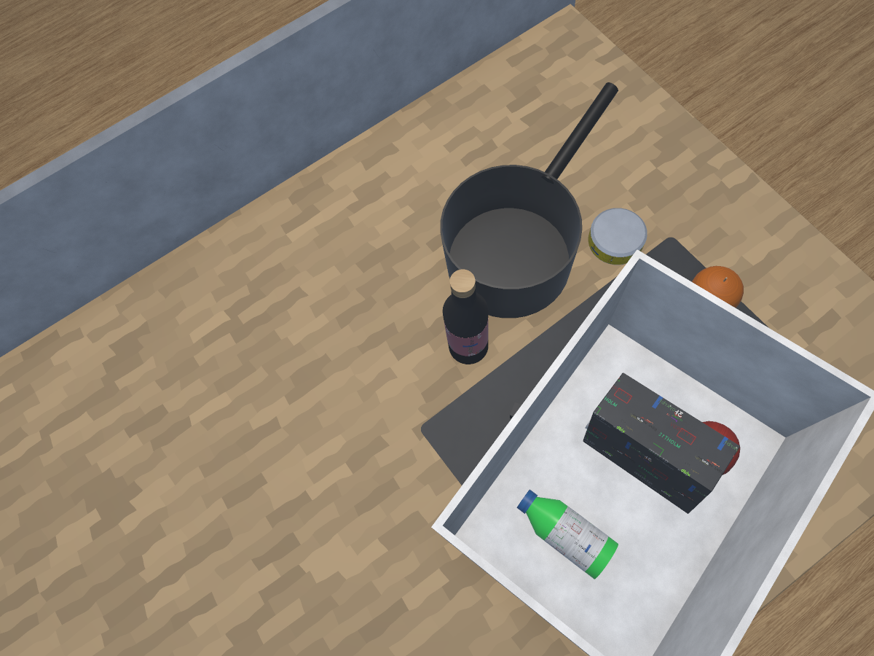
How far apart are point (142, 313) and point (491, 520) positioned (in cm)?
63.5

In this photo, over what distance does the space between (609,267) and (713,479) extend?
0.400 m

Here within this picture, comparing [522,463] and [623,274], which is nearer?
[623,274]

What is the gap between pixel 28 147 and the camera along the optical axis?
2.113 m

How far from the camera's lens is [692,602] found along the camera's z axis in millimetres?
812

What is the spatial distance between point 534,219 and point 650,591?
566 mm

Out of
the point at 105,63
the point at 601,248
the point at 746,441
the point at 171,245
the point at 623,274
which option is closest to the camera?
the point at 623,274

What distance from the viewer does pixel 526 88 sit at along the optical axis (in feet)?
3.774

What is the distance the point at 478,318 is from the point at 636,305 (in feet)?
0.710

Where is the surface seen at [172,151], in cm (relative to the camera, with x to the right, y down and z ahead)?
(-37.3, -25.0, 92.7)

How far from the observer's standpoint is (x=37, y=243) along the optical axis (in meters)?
0.911

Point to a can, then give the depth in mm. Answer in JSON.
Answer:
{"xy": [617, 235], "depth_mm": 997}

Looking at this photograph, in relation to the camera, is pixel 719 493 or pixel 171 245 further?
pixel 171 245

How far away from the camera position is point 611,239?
39.18 inches

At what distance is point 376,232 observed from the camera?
1071 mm

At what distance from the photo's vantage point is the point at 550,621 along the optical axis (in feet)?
2.120

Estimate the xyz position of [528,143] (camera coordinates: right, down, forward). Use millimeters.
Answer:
(155, -312, 1110)

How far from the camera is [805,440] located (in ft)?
2.667
